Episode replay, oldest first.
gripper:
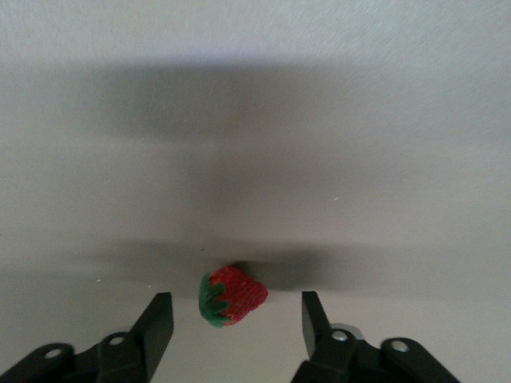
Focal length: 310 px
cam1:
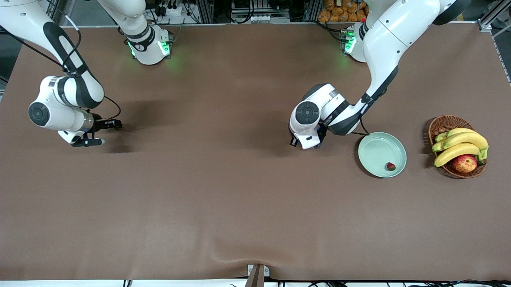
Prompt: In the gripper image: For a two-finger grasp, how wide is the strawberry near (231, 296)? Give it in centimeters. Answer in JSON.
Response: {"answer_cm": 3.2}

